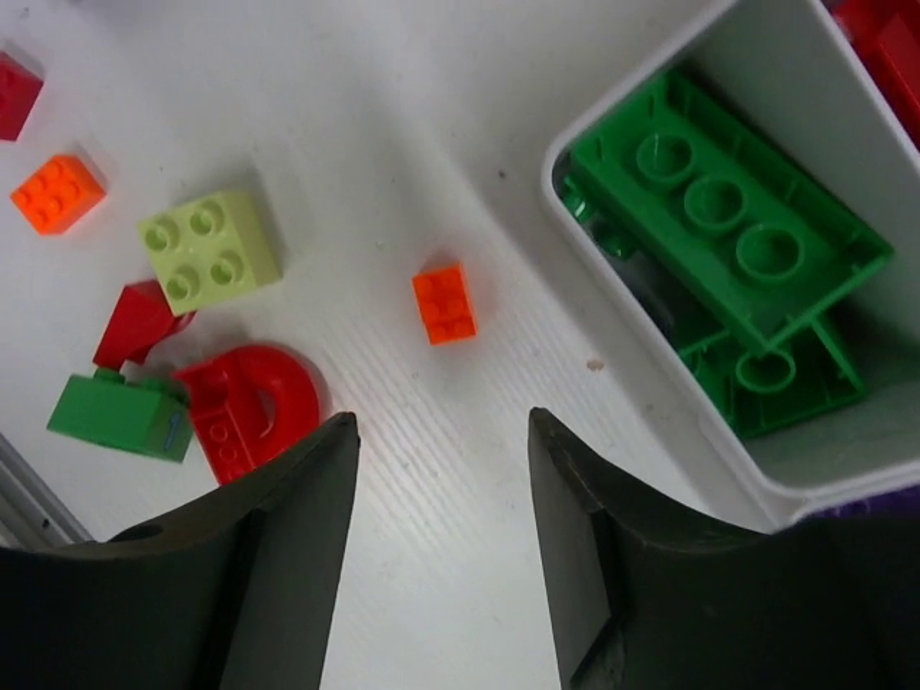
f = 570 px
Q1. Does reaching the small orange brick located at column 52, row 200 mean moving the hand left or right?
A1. It's left for the small orange brick located at column 52, row 200.

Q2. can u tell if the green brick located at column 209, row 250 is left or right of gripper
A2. I'm going with left.

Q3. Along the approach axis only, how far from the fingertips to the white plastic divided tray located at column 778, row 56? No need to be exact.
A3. Something like 2 cm.

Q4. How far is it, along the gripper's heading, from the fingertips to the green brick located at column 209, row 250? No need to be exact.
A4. Roughly 6 cm ahead of the tips.

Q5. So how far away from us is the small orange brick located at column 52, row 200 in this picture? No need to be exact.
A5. Depth: 19 cm.

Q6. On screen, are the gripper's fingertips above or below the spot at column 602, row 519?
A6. The gripper's fingertips appear above the spot at column 602, row 519 in the image.

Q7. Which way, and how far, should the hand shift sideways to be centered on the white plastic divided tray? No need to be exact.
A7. Should be 6 cm to the right.

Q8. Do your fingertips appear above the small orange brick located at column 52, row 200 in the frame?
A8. No.

